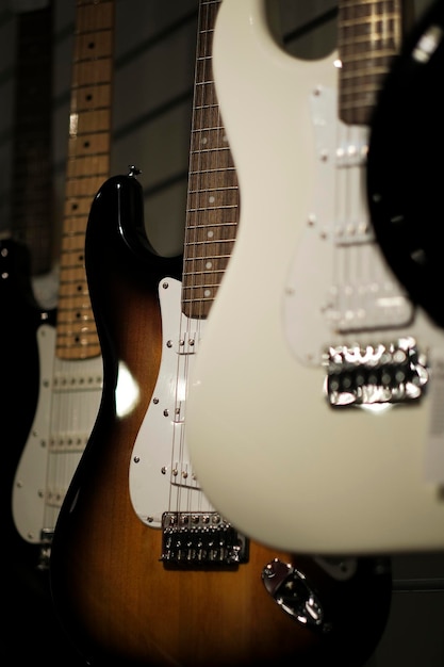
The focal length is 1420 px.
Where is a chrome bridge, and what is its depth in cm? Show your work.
Pixel: (375, 373)
Edges: (326, 378), (427, 369)
Size in the image = √((427 − 326)² + (378 − 369)²) = 101 px
True size ≈ 7.7 cm
Depth = focal length × true size / size in the image = 1420 × 7.7 / 101 = 108.3 cm
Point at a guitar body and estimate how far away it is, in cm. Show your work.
Pixel: (131, 551)
Edges: (93, 206), (220, 666)
Size in the image = √((220 − 93)² + (666 − 206)²) = 477 px
True size ≈ 42.5 cm
Depth = focal length × true size / size in the image = 1420 × 42.5 / 477 = 126.5 cm
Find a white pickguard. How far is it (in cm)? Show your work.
Pixel: (168, 423)
Edges: (160, 525), (177, 280)
Size in the image = √((177 − 160)² + (525 − 280)²) = 246 px
True size ≈ 22.1 cm
Depth = focal length × true size / size in the image = 1420 × 22.1 / 246 = 127.6 cm
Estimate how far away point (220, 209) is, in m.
1.311
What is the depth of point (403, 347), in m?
1.069
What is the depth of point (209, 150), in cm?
133.4
